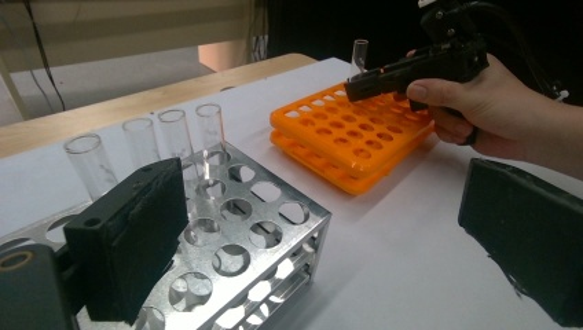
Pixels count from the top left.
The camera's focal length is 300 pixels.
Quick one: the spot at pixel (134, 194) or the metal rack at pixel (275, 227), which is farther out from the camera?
metal rack at pixel (275, 227)
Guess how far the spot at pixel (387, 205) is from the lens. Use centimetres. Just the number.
29.5
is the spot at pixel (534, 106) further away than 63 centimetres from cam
no
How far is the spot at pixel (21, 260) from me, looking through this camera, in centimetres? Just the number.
5.5
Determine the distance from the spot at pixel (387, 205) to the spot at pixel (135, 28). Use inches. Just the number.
59.4
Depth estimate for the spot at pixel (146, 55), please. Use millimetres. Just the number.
2259
